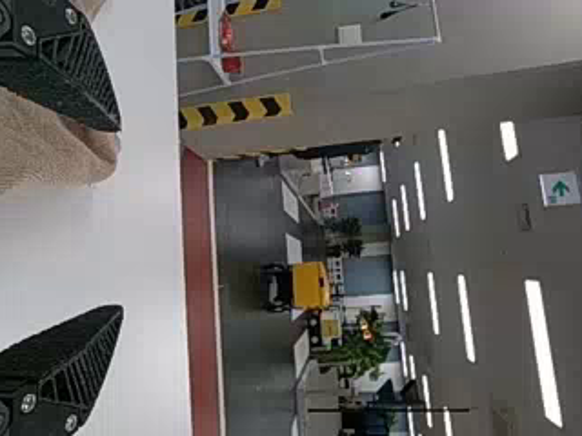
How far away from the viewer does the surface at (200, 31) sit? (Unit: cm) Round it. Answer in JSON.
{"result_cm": 234}
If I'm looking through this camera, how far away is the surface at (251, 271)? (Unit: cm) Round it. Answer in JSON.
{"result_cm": 424}
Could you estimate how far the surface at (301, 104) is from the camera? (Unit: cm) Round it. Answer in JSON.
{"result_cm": 221}
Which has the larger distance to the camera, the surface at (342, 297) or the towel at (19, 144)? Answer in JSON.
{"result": "surface at (342, 297)"}
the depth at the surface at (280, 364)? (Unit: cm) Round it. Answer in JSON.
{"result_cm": 534}
